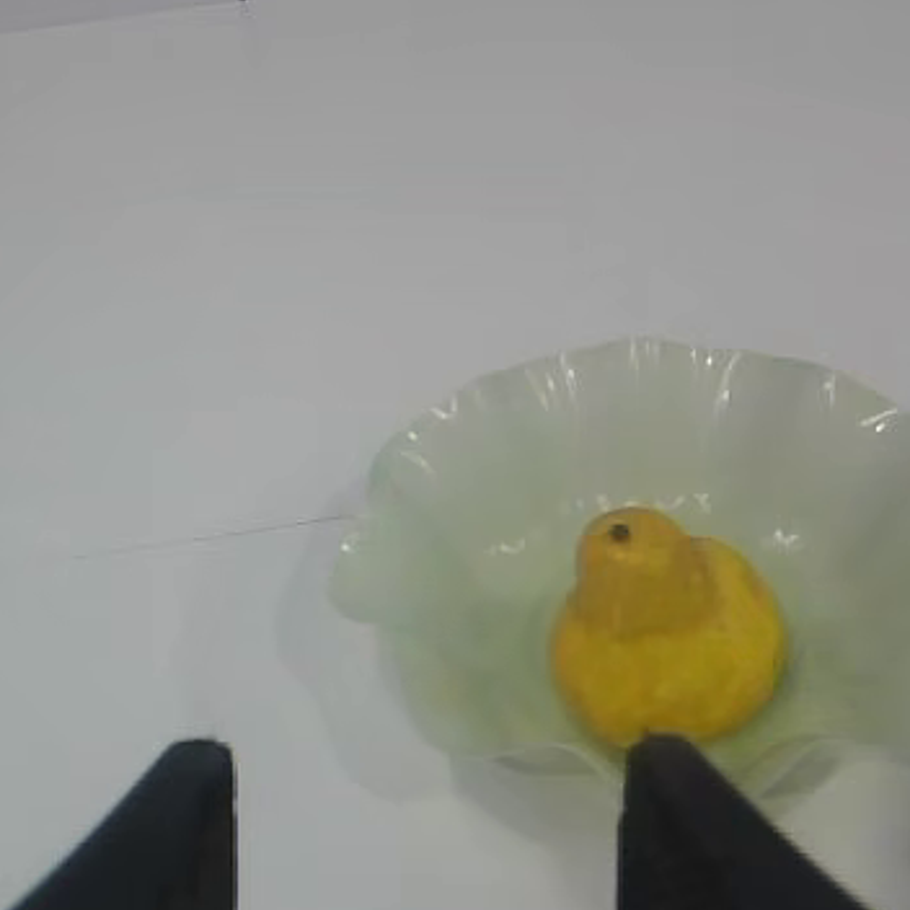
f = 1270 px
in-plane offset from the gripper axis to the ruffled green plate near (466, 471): right by 0.020 m, down by 0.093 m
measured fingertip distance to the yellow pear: 0.274 m
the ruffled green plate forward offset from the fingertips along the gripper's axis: 0.353 m
